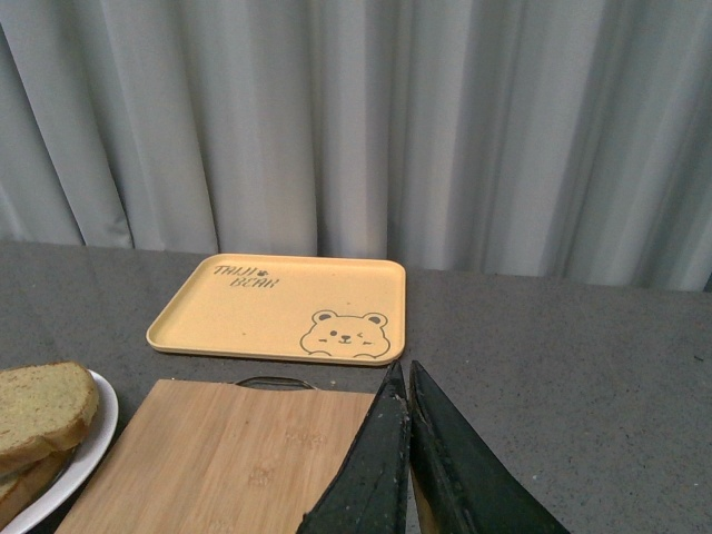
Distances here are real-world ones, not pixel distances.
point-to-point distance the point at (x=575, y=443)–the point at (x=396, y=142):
0.44 m
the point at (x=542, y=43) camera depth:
0.55 m
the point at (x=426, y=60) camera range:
0.58 m
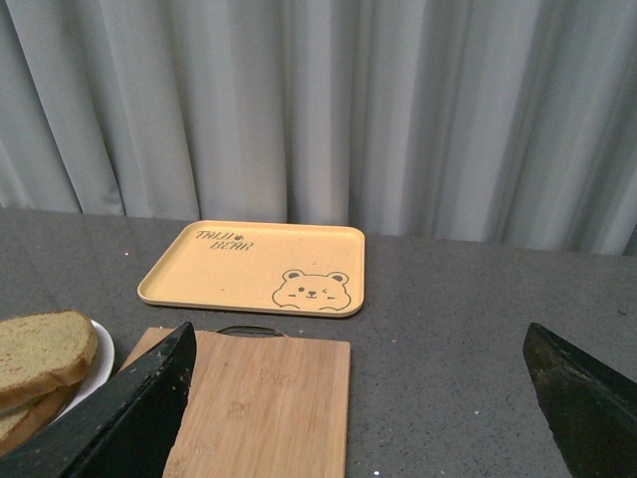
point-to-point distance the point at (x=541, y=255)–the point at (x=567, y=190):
0.11 m
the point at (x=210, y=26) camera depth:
0.56 m
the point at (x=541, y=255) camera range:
0.65 m
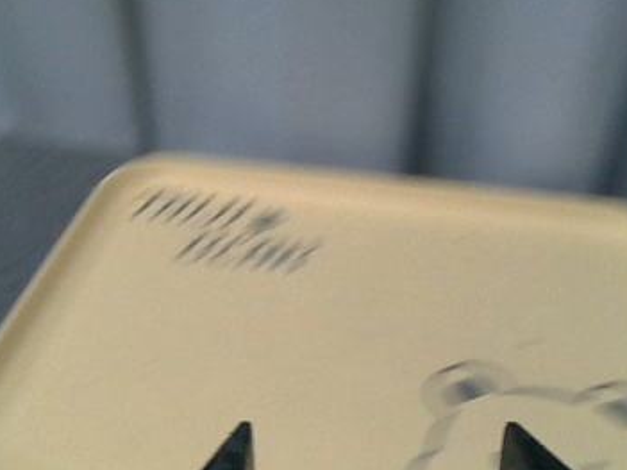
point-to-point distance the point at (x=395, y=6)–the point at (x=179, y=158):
0.17 m
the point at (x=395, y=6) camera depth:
0.38 m
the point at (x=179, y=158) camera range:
0.46 m
